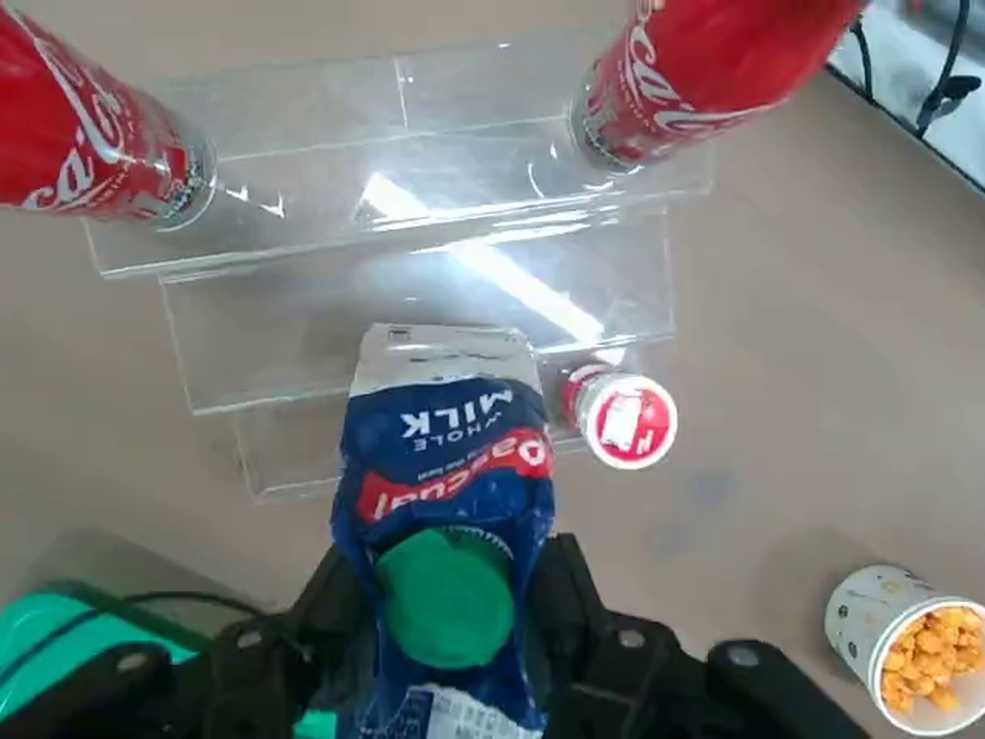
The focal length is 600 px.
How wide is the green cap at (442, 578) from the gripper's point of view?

About 2.6 centimetres.

